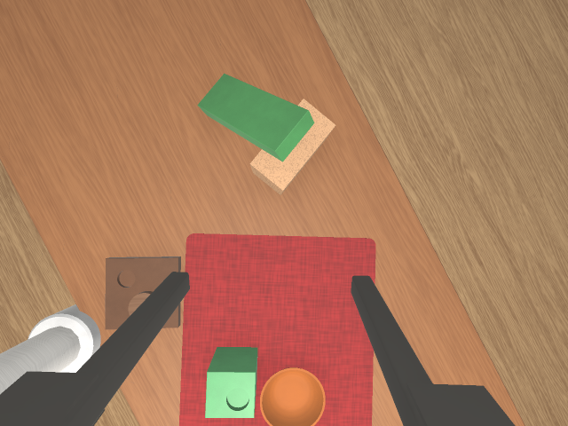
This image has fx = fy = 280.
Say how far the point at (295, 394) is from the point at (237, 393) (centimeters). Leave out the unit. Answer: 10.8
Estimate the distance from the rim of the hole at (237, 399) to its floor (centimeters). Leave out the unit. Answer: 0.6
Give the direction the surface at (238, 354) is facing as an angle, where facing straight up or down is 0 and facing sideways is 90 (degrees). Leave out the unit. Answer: 90
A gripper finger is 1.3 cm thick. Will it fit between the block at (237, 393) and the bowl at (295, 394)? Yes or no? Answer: No
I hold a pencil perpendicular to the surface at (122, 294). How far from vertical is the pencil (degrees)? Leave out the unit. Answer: 0
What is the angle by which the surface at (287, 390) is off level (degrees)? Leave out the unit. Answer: 0
